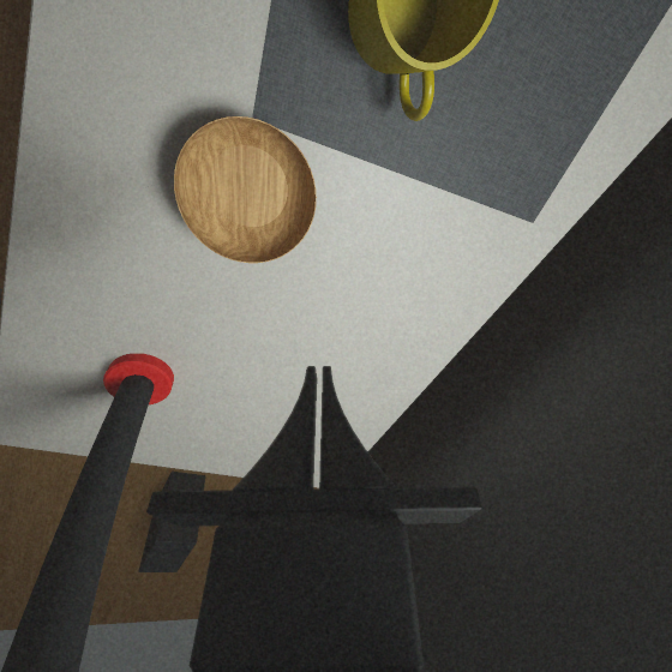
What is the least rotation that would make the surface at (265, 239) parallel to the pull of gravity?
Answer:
approximately 40°
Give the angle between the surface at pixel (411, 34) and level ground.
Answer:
approximately 0°
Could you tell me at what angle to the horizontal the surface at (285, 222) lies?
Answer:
approximately 45°
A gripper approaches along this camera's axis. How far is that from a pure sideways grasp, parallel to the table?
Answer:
approximately 53°
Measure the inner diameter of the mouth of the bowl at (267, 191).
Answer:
approximately 138 mm
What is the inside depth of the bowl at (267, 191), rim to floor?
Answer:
approximately 47 mm
